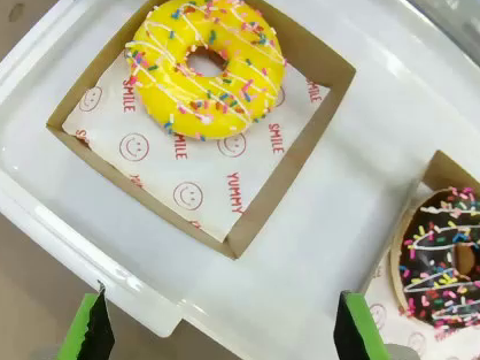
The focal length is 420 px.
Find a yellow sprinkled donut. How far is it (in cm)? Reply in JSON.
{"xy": [196, 106], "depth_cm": 22.4}
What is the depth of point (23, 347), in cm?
22.6
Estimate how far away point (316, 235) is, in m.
0.257
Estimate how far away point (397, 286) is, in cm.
23.9
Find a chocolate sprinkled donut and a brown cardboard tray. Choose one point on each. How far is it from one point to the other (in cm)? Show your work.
Chocolate sprinkled donut: pixel (449, 273), depth ≈ 22.3 cm
Brown cardboard tray: pixel (303, 51), depth ≈ 25.4 cm
Offset in the image plane ≈ 16.5 cm
Depth offset = 25.4 - 22.3 = 3.1 cm
Straight-line distance = √(offset in the image plane² + depth offset²) = √(16.5² + 3.1²) = 16.8 cm
